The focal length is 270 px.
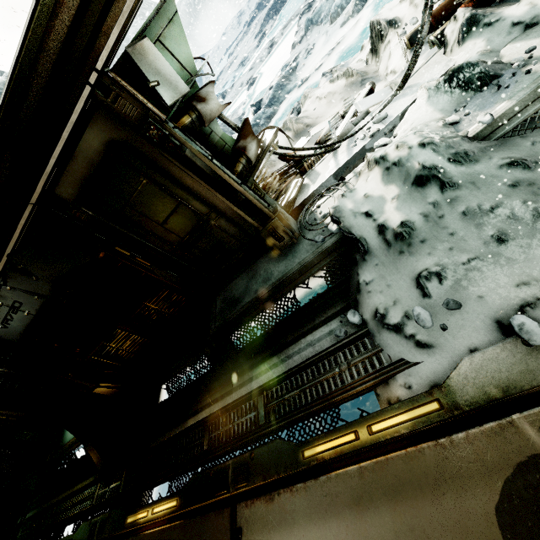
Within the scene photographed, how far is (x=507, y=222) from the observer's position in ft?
7.20

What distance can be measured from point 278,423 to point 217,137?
12.0ft

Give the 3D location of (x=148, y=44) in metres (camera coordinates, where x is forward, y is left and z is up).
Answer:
(2.88, 1.29, 2.40)

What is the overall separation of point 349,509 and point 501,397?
1466mm

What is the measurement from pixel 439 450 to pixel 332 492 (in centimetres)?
100

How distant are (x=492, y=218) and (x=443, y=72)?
2.16m

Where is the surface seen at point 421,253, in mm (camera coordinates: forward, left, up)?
(2510, -1408, 153)

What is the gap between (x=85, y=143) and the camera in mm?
3018

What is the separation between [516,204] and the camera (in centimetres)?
219

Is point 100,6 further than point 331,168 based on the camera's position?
No

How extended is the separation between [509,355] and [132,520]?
5.37 meters

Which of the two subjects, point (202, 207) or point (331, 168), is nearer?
point (202, 207)

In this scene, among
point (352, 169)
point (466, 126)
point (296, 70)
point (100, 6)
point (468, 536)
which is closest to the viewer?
point (468, 536)

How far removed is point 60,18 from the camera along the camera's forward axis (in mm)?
2119

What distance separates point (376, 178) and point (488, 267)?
4.54 ft

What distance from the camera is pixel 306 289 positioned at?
5.14 meters

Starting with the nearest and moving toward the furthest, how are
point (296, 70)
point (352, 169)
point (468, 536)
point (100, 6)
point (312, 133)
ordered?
point (468, 536) < point (100, 6) < point (352, 169) < point (312, 133) < point (296, 70)

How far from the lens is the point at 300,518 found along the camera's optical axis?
243cm

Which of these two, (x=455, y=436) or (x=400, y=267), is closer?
(x=455, y=436)

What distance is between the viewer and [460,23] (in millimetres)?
3125

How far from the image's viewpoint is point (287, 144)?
21.0 feet

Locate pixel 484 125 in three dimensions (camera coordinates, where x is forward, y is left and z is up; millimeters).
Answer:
(2477, -1970, 1327)

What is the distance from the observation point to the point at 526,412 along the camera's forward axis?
176 centimetres
